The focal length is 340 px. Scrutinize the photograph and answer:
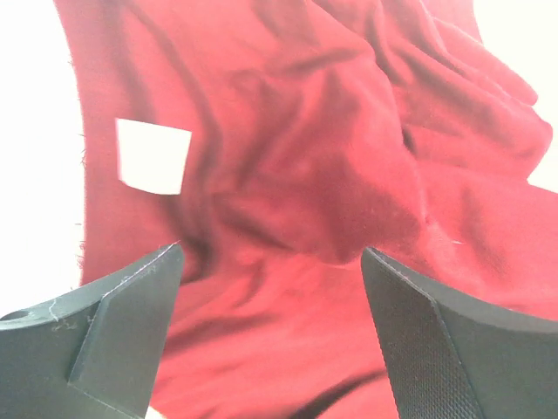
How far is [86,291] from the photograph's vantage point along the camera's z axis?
0.300 ft

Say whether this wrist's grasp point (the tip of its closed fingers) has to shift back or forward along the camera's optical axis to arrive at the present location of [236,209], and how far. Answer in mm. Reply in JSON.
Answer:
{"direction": "forward", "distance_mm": 57}

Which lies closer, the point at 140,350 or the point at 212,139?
the point at 140,350

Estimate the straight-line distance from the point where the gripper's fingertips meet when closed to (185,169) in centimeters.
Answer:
7.7

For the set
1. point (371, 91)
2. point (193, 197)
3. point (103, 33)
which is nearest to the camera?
point (103, 33)

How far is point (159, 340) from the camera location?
12.3 cm

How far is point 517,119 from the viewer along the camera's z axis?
10.17 inches

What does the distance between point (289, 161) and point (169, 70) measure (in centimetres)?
8.5

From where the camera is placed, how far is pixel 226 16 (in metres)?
0.189

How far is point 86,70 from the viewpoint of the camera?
0.534 feet

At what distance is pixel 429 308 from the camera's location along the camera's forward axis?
85mm

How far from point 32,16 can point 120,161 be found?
7.1 centimetres

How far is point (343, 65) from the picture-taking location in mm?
213

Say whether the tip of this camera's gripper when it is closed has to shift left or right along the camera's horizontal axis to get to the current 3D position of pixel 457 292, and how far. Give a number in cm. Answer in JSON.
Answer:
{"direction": "right", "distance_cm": 5.2}

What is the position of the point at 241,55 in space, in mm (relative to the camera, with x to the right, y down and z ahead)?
(-18, -92, 199)

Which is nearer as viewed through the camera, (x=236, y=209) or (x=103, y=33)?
(x=103, y=33)

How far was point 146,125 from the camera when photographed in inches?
7.05

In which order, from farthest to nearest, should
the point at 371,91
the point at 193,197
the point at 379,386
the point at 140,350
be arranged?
the point at 379,386 → the point at 371,91 → the point at 193,197 → the point at 140,350

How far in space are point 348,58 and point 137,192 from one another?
0.499 feet

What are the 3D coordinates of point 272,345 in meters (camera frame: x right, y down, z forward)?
(0.000, 0.087, 0.225)

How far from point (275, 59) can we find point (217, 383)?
0.203 m

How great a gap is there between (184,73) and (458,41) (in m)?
0.205

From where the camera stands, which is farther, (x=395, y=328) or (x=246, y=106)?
(x=246, y=106)

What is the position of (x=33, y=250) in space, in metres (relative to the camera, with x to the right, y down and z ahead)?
(-0.117, 0.018, 0.165)

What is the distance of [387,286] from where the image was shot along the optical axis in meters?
0.116

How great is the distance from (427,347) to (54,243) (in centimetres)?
17.1

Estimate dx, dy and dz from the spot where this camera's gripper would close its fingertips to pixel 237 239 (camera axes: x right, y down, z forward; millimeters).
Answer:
(-20, -2, 60)
